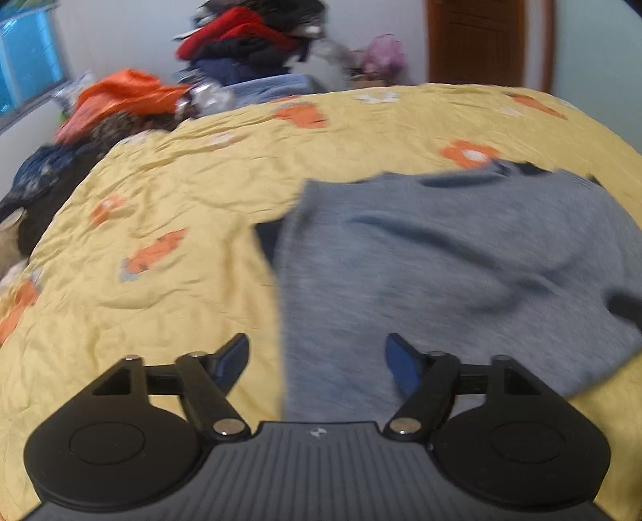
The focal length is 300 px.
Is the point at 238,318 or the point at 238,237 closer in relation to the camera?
the point at 238,318

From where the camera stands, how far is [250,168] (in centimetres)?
39.6

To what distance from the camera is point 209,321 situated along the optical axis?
0.234 m

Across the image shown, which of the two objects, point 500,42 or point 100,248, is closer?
point 100,248

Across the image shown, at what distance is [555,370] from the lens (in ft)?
0.506

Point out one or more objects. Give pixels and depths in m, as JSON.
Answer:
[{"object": "small grey-blue knitted sweater", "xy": [441, 261], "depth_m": 0.213}, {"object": "orange bag", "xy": [124, 92], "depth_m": 0.686}, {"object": "yellow flowered bedspread", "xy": [180, 192], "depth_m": 0.386}]

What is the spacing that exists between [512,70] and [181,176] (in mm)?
2764

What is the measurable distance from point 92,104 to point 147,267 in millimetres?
849

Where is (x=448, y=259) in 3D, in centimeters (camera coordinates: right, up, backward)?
(10.0, 0.5, -21.2)

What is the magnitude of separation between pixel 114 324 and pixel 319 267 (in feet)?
0.687

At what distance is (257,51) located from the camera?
131.9 centimetres

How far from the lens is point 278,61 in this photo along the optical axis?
1423mm

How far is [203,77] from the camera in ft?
4.394

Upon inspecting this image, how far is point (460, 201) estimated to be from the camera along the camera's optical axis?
262 millimetres

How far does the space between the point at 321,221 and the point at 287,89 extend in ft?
2.236

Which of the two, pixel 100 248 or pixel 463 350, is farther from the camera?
pixel 100 248

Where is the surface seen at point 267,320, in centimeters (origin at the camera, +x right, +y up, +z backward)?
(-3.9, -4.2, -23.1)

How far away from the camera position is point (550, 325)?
180mm
